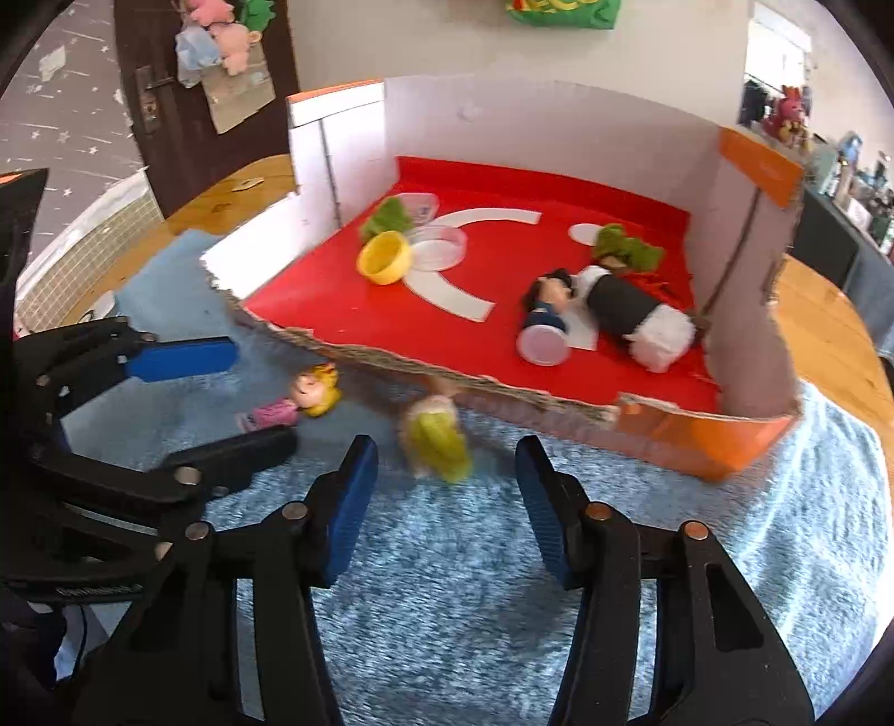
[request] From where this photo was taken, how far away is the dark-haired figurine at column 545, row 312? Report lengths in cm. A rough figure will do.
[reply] approximately 14 cm
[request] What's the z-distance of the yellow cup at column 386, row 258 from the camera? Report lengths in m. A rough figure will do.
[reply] approximately 0.19 m
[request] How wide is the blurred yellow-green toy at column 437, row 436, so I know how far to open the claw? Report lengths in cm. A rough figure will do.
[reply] approximately 2 cm
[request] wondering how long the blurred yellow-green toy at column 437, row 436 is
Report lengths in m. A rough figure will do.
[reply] approximately 0.03 m
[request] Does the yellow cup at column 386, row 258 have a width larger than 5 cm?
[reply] no
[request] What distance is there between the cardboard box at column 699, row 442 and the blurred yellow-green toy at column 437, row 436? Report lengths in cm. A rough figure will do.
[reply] approximately 9 cm
